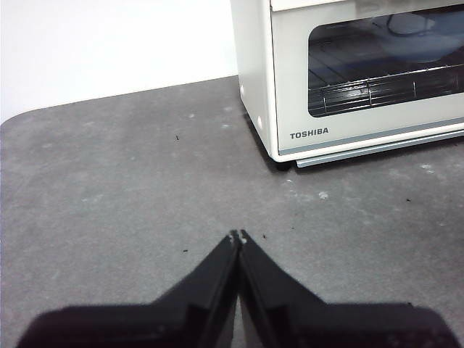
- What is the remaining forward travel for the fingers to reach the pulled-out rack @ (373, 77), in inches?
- Still 9.3 inches.
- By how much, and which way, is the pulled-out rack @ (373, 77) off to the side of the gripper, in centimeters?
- Roughly 13.4 centimeters right for the pulled-out rack @ (373, 77).
